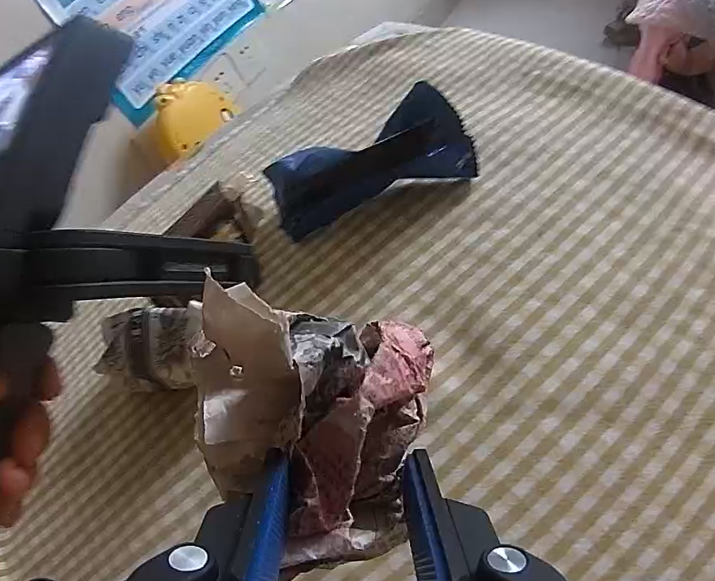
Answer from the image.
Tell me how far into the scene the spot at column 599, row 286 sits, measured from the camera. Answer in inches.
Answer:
approximately 8 inches
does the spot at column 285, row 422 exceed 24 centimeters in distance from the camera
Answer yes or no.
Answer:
no
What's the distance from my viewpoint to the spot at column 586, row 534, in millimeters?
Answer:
approximately 141 millimeters
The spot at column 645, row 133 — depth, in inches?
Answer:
approximately 10 inches
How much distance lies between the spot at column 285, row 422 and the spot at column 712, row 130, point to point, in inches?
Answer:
approximately 11 inches
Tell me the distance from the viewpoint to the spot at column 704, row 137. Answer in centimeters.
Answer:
approximately 22 centimeters
